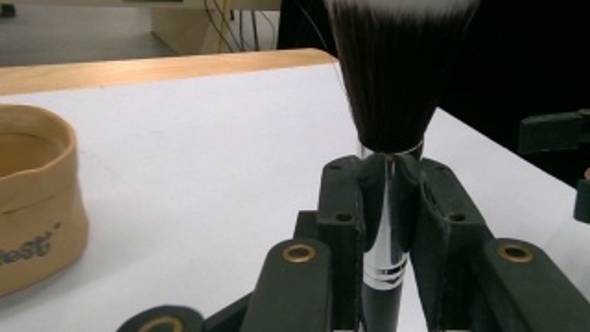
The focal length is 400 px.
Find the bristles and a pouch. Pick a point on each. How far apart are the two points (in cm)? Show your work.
Bristles: at (401, 48), depth ~ 7.0 cm
Pouch: at (10, 196), depth ~ 17.9 cm
Difference across the image ~ 16.4 cm
Depth difference = 17.9 - 7.0 = 10.9 cm
Distance = sqrt(difference across the image**2 + depth difference**2) = sqrt(16.4**2 + 10.9**2) = 19.7 cm
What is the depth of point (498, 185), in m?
0.452
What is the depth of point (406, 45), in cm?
7.0
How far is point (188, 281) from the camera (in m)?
0.247
